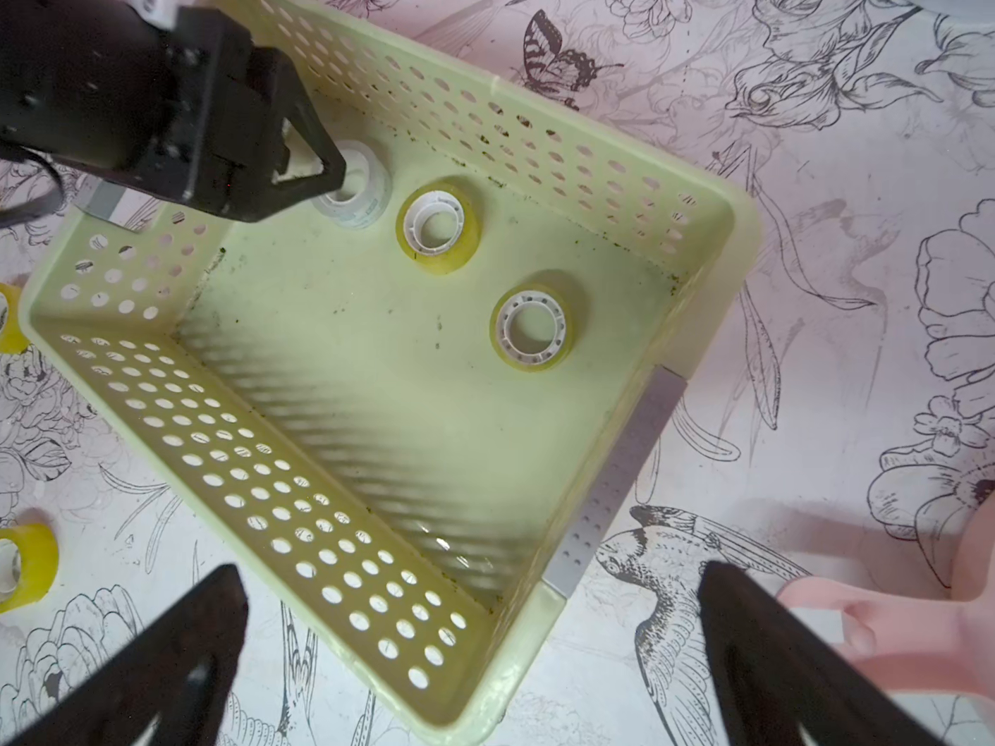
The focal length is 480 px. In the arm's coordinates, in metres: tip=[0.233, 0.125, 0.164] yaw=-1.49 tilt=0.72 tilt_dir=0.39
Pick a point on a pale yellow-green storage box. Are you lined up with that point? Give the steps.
Pale yellow-green storage box: pixel (413, 479)
Where the gripper would land if lowered straight down: (557, 501)
Gap right in the image ~ -0.079 m
Gap up in the image ~ 0.008 m
Image right, in the arm's axes = (cos(yaw), sin(yaw)) = (cos(-1.49), sin(-1.49)) = (0.081, -0.997)
Image up, in the arm's axes = (-sin(yaw), cos(yaw)) = (0.997, 0.081)
Move = gap right * image right + gap up * image up = -0.079 * (0.081, -0.997) + 0.008 * (0.997, 0.081) = (0.002, 0.079) m
Target = tip + move = (0.233, 0.125) + (0.002, 0.079) = (0.235, 0.204) m
Distance to move = sqrt(0.002**2 + 0.079**2) = 0.079 m
Lined up (within 0.02 m)? 0.079 >= 0.02, so no
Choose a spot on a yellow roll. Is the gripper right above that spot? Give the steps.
Yellow roll: pixel (18, 553)
Where the gripper would land if lowered straight down: (557, 501)
Gap right in the image ~ -0.367 m
Gap up in the image ~ -0.045 m
Image right, in the arm's axes = (cos(yaw), sin(yaw)) = (cos(-1.49), sin(-1.49)) = (0.081, -0.997)
Image up, in the arm's axes = (-sin(yaw), cos(yaw)) = (0.997, 0.081)
Move = gap right * image right + gap up * image up = -0.367 * (0.081, -0.997) + (-0.045) * (0.997, 0.081) = (-0.075, 0.362) m
Target = tip + move = (0.233, 0.125) + (-0.075, 0.362) = (0.158, 0.487) m
Distance to move = sqrt((-0.075)**2 + 0.362**2) = 0.370 m
Lined up (within 0.02 m)? 0.370 >= 0.02, so no
